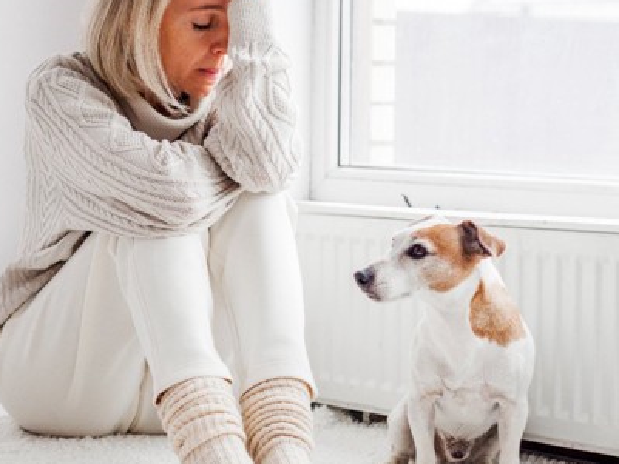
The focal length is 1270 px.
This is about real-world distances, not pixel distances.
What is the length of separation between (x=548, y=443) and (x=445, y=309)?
0.40m

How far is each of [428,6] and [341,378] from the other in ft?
2.53

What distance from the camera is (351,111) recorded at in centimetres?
271

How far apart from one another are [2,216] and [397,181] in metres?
0.92

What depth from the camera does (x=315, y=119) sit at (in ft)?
8.85

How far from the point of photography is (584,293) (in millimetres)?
2062

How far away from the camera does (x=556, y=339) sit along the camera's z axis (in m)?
2.10

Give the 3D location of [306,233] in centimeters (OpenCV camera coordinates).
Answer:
(-1, 0, 246)

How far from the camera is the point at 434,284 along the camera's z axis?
6.15 ft

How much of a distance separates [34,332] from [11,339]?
0.23ft

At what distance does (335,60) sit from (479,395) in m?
1.00

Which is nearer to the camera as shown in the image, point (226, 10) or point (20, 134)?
point (226, 10)

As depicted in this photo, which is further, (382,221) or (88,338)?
(382,221)

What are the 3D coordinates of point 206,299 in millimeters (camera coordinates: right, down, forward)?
(-143, 94, 1759)

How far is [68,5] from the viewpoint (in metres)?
2.93

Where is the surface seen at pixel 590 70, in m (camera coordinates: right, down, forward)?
(0.51, -0.30, 2.31)

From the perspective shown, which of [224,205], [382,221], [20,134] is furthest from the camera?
[20,134]

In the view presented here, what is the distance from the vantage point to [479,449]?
2.02m

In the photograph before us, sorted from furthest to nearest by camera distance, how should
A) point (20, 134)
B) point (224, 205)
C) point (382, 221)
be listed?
1. point (20, 134)
2. point (382, 221)
3. point (224, 205)

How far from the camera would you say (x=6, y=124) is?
2.84m

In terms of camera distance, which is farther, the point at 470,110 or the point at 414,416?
the point at 470,110

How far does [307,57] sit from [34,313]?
3.13ft

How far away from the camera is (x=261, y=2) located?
6.33 feet
